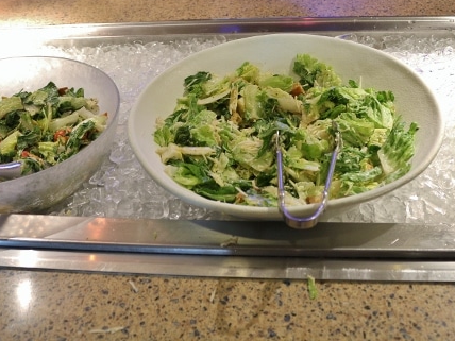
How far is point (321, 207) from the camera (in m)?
0.59
